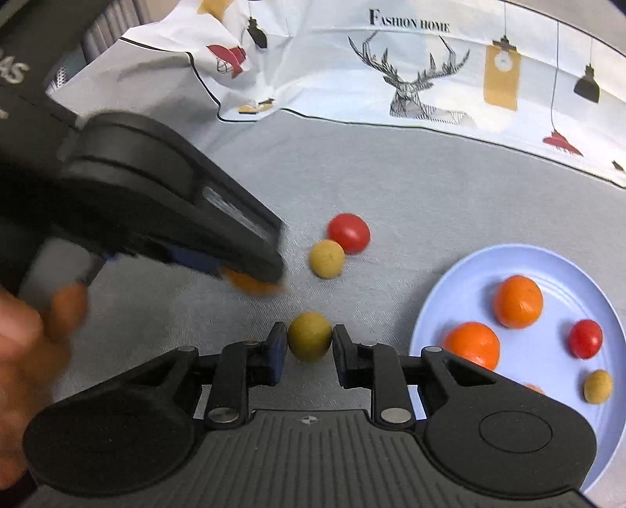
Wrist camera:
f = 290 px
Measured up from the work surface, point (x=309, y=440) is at 132 millimetres.
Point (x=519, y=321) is 22 millimetres above the work surface.
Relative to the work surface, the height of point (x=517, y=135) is 0 millimetres.
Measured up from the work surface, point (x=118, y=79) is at 141 millimetres.
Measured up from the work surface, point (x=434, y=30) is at 108 millimetres.
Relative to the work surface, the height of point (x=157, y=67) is 127 millimetres.
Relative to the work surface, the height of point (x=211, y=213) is 130 millimetres.
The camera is 192 millimetres above the work surface.
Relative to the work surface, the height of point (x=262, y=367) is 99 millimetres.
